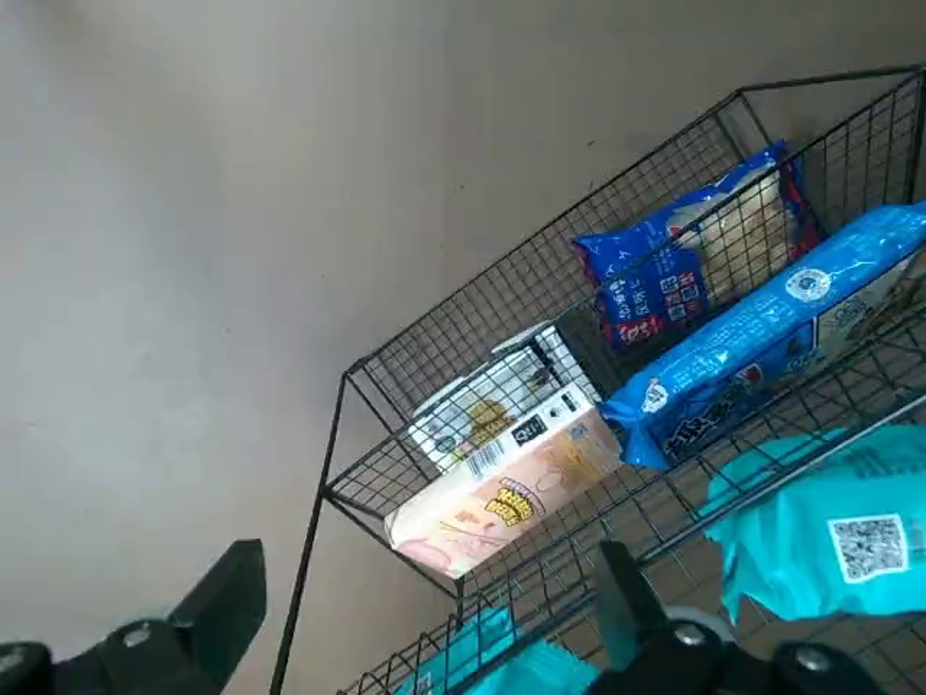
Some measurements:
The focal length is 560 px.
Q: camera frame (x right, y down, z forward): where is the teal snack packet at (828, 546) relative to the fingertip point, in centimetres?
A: (9.9, -0.5, -1.7)
